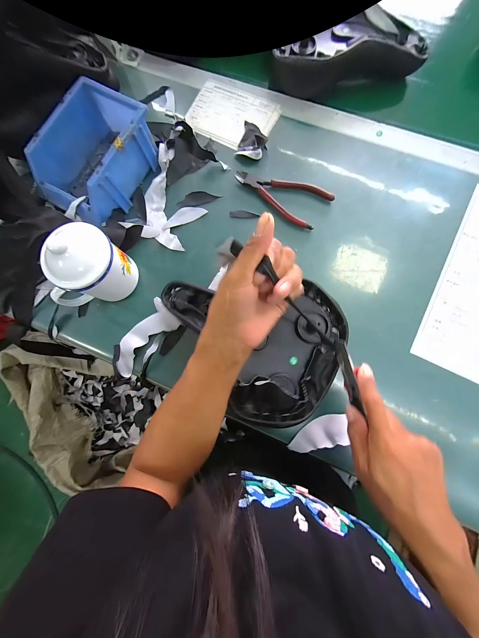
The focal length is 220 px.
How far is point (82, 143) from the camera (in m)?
0.302
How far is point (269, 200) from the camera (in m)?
0.349
